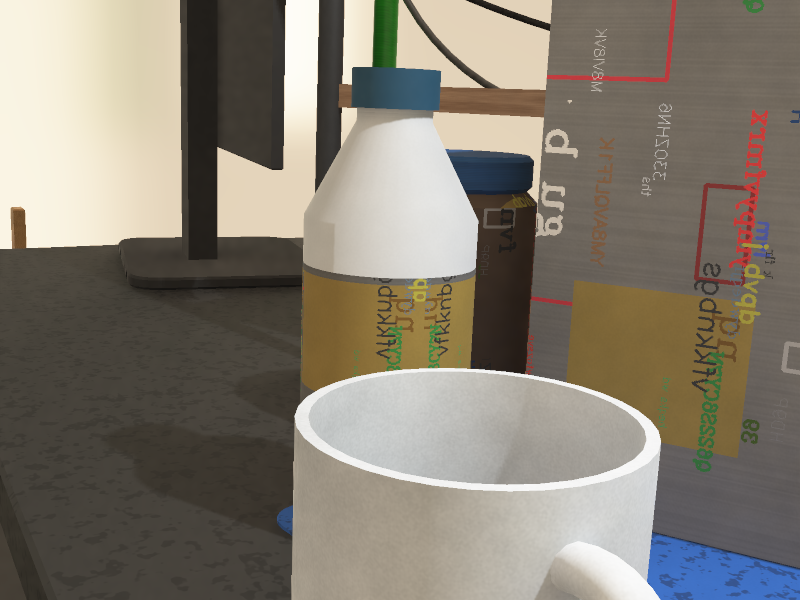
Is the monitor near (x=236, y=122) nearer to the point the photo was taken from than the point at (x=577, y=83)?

no

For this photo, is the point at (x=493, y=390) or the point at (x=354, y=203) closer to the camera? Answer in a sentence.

Of the point at (x=493, y=390) and the point at (x=354, y=203), nearest the camera position is the point at (x=493, y=390).

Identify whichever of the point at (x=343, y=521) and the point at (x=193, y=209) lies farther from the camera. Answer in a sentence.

Looking at the point at (x=343, y=521) and the point at (x=193, y=209), the one further back is the point at (x=193, y=209).

